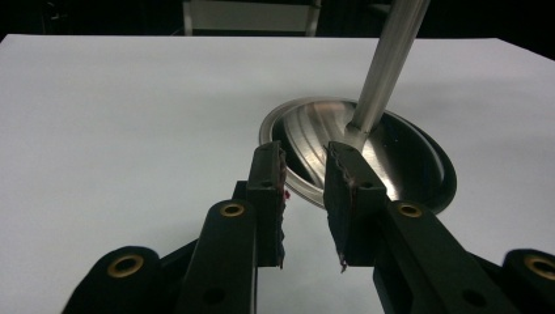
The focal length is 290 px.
Q1. Could you check which is nearer to the camera, the spot at (470, 175) or the spot at (501, 228)?
A1. spot at (501, 228)

Q2. From this vantage point, how far off is the spot at (64, 144)? I need it in cm. Digits only.
A2. 18.1

Q3. In this picture, how far from the camera is the spot at (288, 245)? I need it in cm. Digits only.
A3. 14.6

